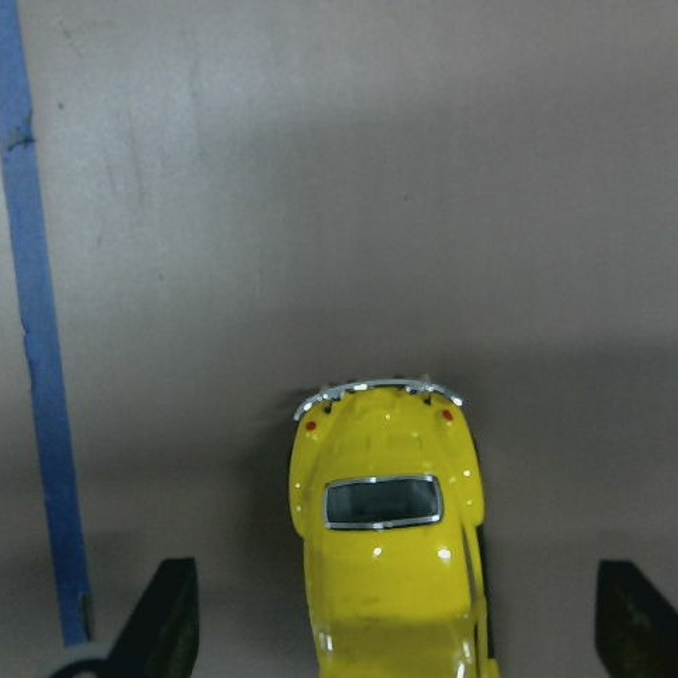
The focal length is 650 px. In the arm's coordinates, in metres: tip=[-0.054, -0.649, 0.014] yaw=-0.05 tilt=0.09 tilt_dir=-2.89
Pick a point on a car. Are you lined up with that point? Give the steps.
Car: pixel (387, 504)
Spot straight below the gripper: (390, 575)
Error right in the image: about -0.001 m
Error up in the image: about 0.024 m
Image right, in the arm's axes = (cos(yaw), sin(yaw)) = (cos(-0.05), sin(-0.05)) = (0.999, -0.050)
Image up, in the arm's axes = (-sin(yaw), cos(yaw)) = (0.050, 0.999)
Move = error right * image right + error up * image up = -0.001 * (0.999, -0.050) + 0.024 * (0.050, 0.999) = (0.000, 0.024) m
Goal = tip + move = (-0.054, -0.649) + (0.000, 0.024) = (-0.054, -0.625) m
Length of the move = sqrt(0.000^2 + 0.024^2) = 0.024 m
Lined up (within 0.02 m)? 0.024 >= 0.02, so no
